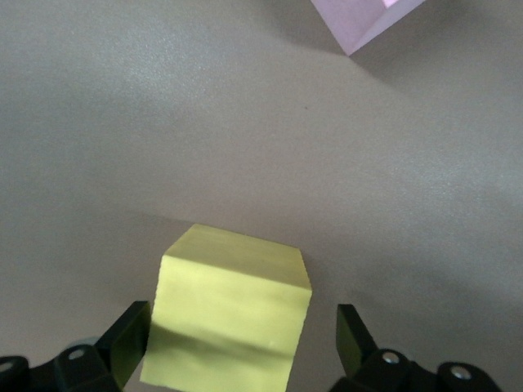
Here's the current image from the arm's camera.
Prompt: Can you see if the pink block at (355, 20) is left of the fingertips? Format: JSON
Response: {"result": false}

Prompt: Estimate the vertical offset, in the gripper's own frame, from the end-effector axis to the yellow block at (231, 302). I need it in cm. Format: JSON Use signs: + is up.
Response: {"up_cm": 2.2}

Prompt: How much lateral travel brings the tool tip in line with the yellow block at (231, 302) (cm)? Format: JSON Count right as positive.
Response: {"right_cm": -0.3}

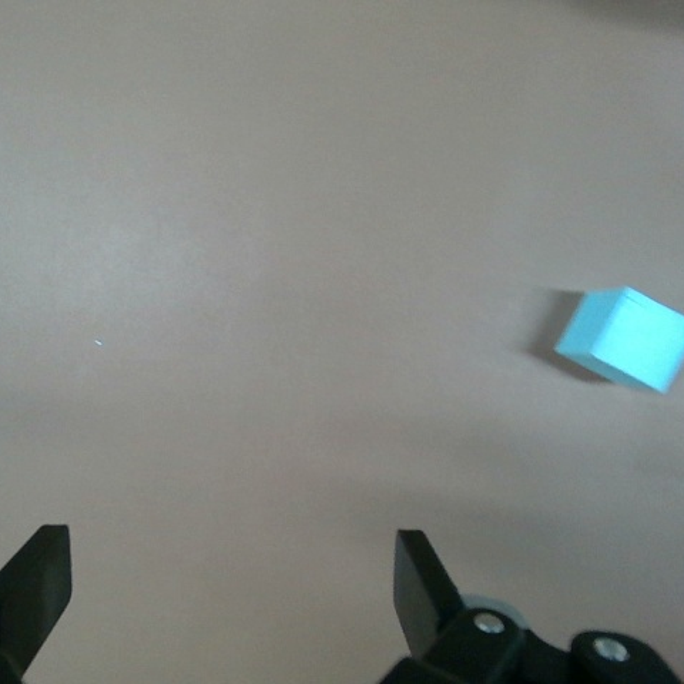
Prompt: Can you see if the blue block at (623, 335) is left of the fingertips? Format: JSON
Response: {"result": false}

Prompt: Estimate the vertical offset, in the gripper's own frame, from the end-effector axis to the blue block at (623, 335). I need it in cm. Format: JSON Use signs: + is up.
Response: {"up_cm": 4.9}

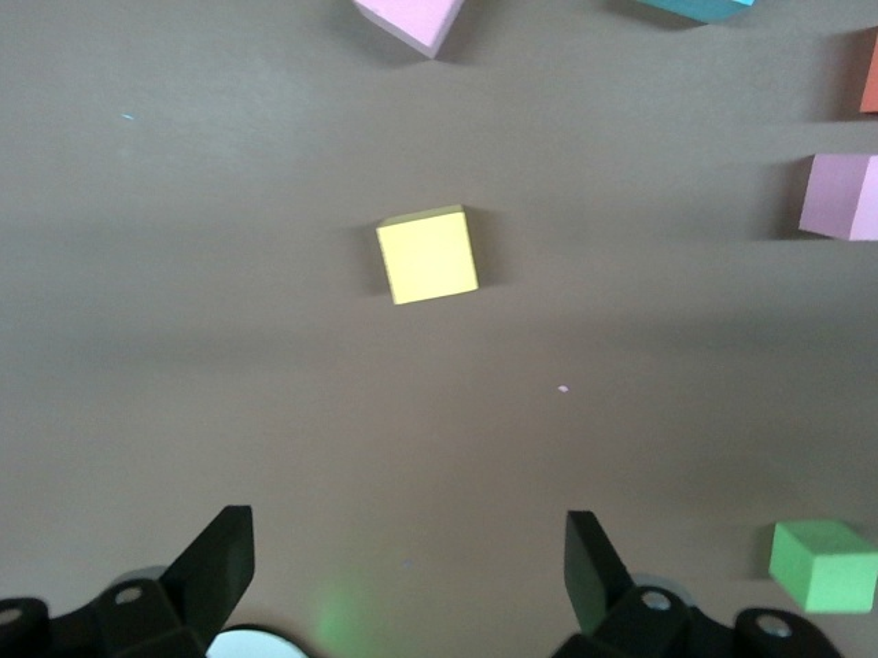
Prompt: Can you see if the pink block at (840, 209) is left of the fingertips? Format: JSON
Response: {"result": false}

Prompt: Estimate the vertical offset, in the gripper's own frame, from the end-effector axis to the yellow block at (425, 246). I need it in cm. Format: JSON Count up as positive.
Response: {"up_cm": 10.7}

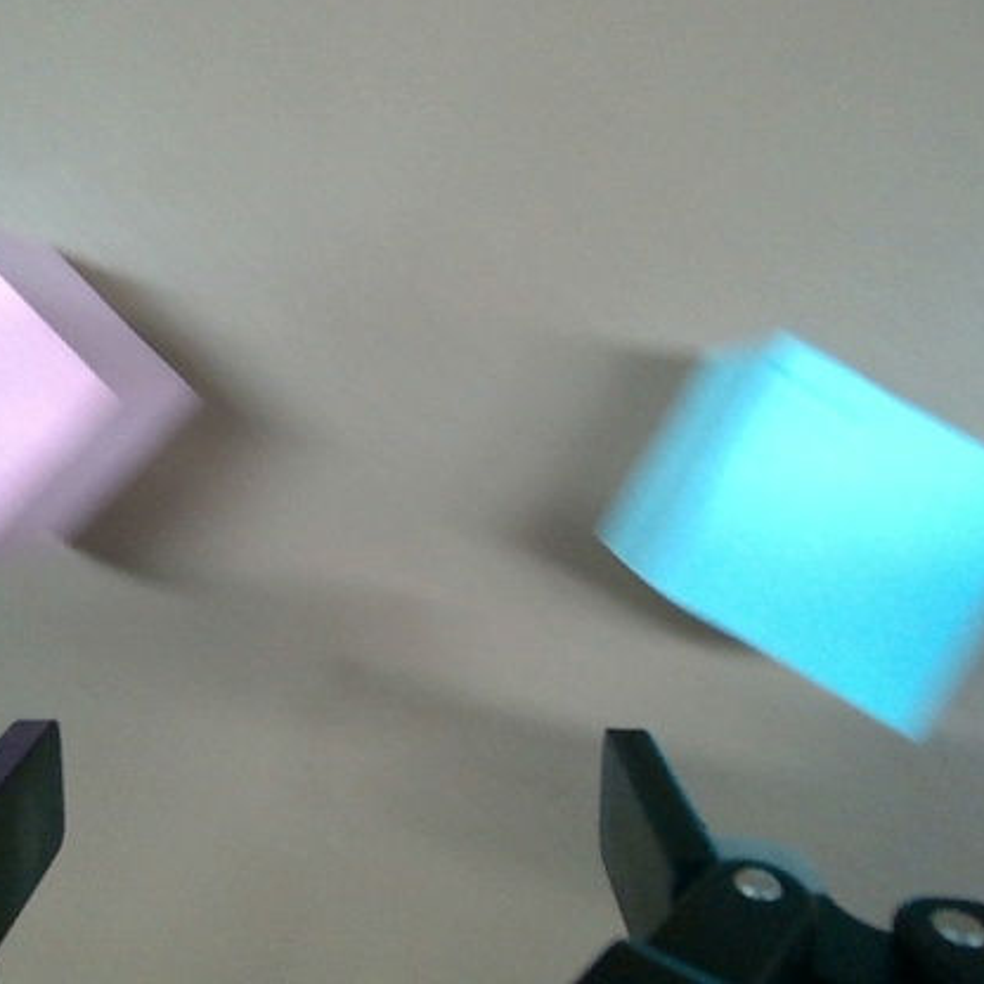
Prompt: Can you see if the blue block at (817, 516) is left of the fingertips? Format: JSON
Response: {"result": false}

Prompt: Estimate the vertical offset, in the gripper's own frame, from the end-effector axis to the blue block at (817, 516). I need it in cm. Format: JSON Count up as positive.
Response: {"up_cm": 4.2}

